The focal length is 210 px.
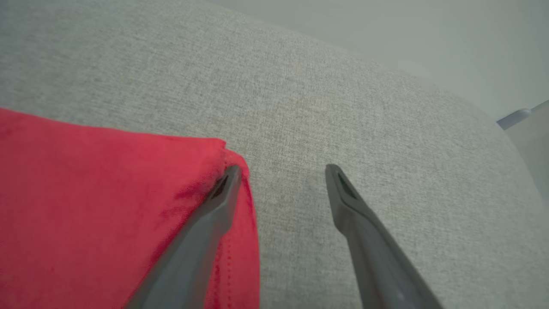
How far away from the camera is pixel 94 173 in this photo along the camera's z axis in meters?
0.087

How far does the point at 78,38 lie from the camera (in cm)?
11.4

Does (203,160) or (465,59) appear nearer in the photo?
(203,160)

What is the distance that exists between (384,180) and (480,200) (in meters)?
0.087

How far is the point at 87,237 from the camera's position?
0.078 metres

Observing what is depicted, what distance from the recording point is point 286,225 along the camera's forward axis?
0.099 meters

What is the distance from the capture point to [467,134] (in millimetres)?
185

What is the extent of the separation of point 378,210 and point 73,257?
0.139 metres

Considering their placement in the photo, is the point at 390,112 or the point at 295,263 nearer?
the point at 295,263

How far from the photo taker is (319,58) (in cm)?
16.9

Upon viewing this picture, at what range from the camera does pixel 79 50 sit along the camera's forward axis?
0.360 ft

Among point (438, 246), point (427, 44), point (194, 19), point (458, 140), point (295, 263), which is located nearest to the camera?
point (295, 263)

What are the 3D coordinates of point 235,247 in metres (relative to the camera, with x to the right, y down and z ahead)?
(-0.016, 0.039, 0.088)

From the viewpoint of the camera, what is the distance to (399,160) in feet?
0.461

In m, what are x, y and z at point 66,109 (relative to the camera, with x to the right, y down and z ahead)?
(-0.096, -0.021, 0.093)

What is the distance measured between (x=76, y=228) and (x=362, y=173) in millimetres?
138

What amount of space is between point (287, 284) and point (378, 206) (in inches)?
2.60
